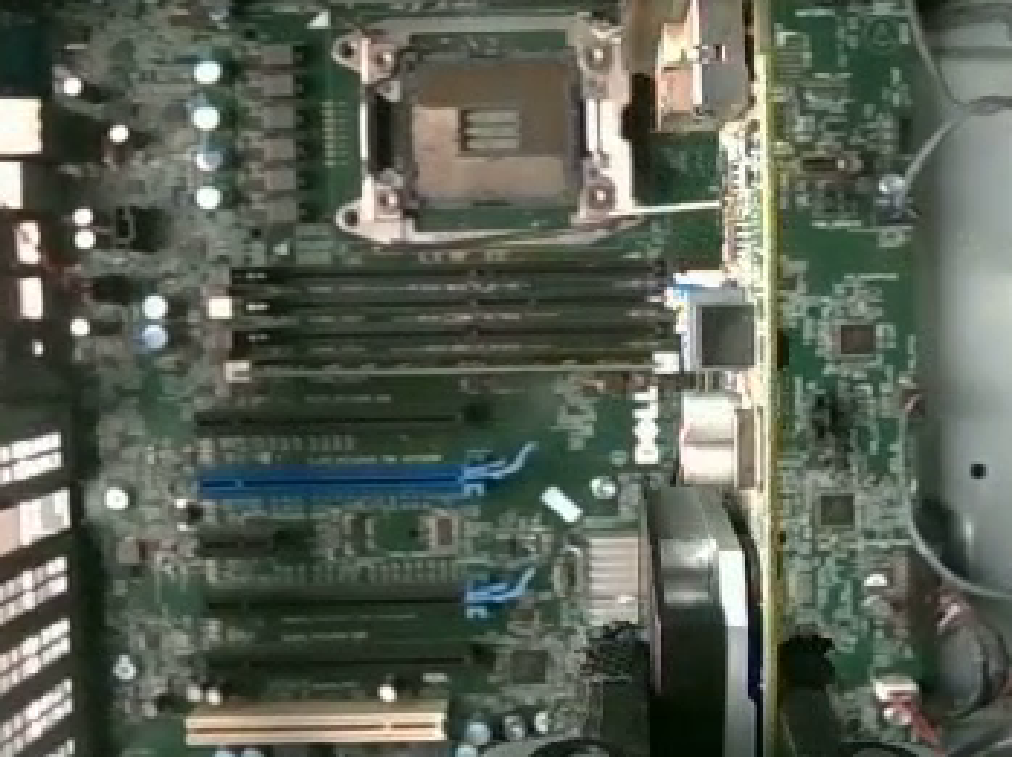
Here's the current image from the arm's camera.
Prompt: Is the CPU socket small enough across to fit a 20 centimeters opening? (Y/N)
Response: Y.

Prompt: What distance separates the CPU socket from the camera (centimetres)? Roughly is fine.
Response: The CPU socket has a depth from the camera of 38 centimeters.

